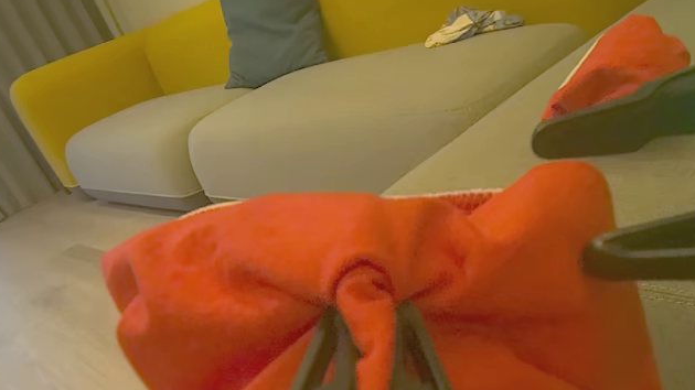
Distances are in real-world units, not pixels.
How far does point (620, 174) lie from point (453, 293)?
0.446 m

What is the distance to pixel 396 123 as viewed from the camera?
1104 mm

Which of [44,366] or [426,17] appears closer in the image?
[44,366]

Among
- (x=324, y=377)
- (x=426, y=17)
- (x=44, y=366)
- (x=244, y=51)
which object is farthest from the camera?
(x=244, y=51)

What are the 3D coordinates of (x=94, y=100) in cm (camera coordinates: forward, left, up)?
(279.6, 124.1, 45.6)

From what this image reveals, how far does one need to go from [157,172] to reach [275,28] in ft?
2.143

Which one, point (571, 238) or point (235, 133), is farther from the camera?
point (235, 133)

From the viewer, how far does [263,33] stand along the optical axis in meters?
1.961

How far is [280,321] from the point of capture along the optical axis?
102 mm

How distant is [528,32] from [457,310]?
127.0 centimetres

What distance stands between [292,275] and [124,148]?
2183 mm

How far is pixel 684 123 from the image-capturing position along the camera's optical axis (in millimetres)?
144

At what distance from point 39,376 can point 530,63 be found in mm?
1363

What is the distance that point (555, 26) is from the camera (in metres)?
1.242

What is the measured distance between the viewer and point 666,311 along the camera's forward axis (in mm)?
370

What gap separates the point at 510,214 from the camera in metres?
0.112

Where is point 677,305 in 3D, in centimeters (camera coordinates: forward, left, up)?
(36.5, -23.7, -7.9)

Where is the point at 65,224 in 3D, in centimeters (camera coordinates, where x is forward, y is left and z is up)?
(263.4, 132.8, -14.3)

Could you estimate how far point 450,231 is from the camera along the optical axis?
0.349 ft

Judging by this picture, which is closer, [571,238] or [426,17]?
[571,238]

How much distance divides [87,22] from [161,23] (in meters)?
1.261

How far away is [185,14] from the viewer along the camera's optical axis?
249.8 cm

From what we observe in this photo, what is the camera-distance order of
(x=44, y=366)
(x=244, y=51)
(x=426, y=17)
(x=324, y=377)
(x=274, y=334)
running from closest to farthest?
(x=324, y=377), (x=274, y=334), (x=44, y=366), (x=426, y=17), (x=244, y=51)
